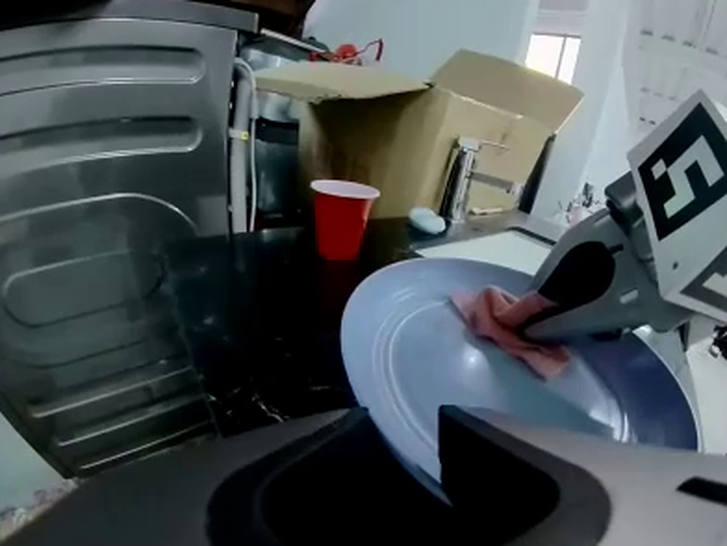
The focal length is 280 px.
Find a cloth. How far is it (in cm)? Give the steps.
Pixel: (494, 316)
Endpoints: (500, 345), (534, 292)
Span in pixels = sqrt((534 - 500)**2 + (345 - 292)**2) = 63 px
Physical span ~ 5.0 cm
Depth = focal length * physical span / span in pixels = 280 * 5.0 / 63 = 22.2 cm
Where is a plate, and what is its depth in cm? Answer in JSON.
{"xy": [410, 355], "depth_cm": 19.0}
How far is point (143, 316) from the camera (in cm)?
36.1
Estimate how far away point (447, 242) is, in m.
0.461
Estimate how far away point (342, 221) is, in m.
0.288
